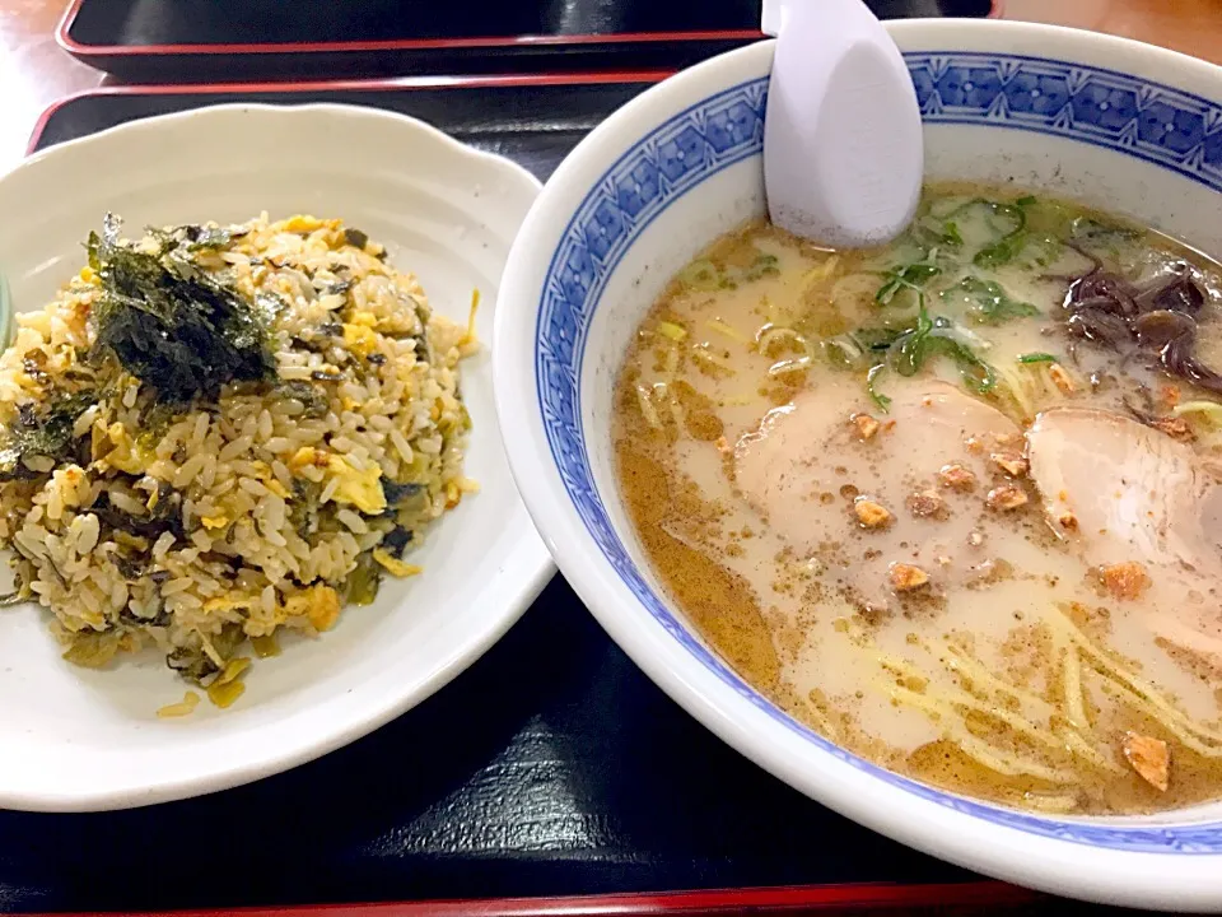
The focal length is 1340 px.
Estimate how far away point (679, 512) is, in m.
0.304
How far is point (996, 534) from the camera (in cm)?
30.6
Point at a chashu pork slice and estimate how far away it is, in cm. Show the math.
Pixel: (882, 484)
Edges: (735, 476), (1025, 494)
Size in pixels = √((1025 - 735)² + (494 - 476)²) = 291 px
Actual size ≈ 6.8 cm
Distance = focal length × actual size / size in pixels = 1340 × 6.8 / 291 = 31.3 cm
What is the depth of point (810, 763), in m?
0.225
